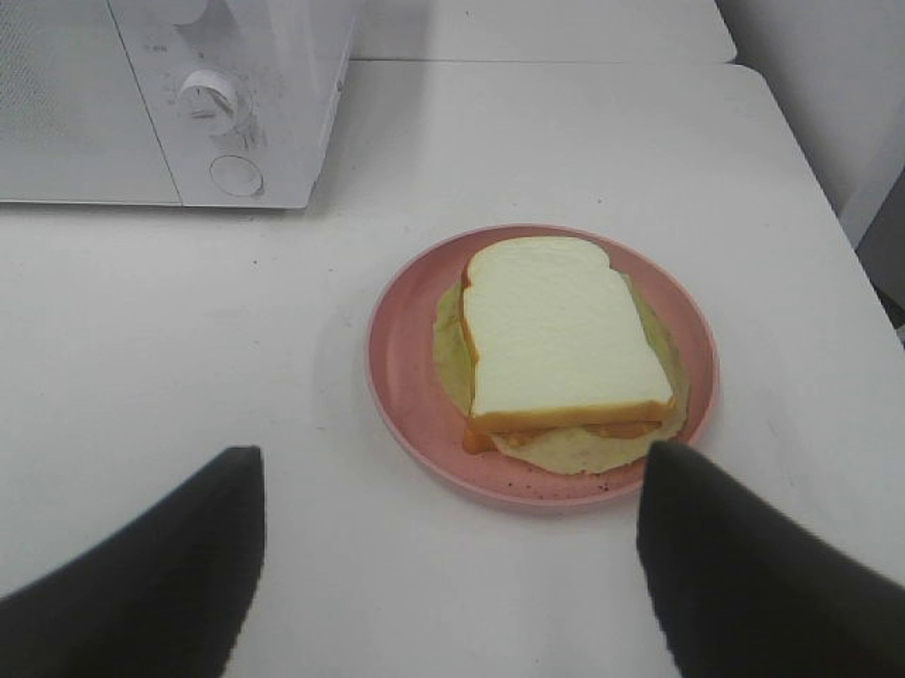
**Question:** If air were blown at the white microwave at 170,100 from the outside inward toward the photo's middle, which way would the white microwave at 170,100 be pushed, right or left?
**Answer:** right

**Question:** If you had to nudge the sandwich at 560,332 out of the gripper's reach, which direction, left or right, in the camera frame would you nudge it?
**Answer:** right

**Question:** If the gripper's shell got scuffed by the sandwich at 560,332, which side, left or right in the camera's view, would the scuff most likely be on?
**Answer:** right

